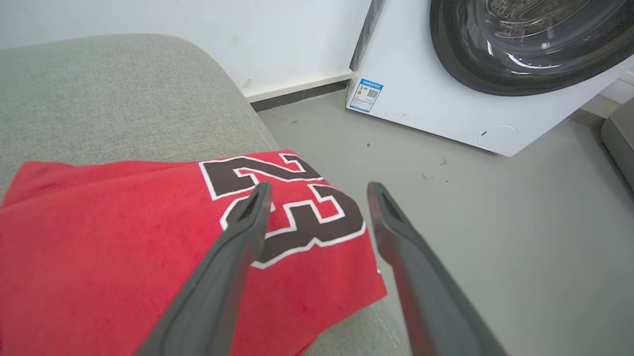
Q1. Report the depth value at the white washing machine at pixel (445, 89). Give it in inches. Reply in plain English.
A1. It's about 29.6 in away.

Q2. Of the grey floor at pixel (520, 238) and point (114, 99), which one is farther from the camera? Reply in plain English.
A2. The grey floor at pixel (520, 238) sits farther back.

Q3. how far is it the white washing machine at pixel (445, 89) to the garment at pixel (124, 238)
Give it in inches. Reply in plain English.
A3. Roughly 33.9 in.

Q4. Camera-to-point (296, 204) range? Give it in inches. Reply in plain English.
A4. 5.7 in.

